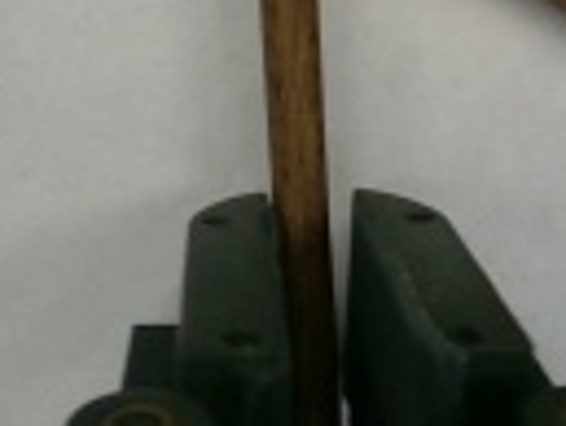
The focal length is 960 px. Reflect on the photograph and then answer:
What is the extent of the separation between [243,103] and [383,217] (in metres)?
0.03

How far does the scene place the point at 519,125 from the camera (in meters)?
0.12

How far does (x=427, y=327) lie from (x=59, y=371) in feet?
0.17

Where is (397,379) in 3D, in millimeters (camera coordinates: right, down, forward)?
(9, 14, 80)

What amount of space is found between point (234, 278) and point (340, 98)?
4.0 cm

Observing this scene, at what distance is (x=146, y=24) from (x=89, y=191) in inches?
0.81

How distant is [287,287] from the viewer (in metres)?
0.09

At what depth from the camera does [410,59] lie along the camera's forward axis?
0.12 metres

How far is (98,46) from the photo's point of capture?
0.11 meters

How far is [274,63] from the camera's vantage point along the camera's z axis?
3.64 inches

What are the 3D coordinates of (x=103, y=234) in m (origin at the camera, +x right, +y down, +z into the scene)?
(-0.021, 0.003, 0.110)

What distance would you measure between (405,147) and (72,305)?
44mm

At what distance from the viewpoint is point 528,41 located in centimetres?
11.8

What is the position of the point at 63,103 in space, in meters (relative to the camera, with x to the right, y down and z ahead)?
(-0.026, -0.013, 0.109)

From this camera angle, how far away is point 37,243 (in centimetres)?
10.8

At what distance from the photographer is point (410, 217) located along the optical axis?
0.09m

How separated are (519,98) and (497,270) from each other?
21 millimetres

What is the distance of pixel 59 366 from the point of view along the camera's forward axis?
10.8 cm
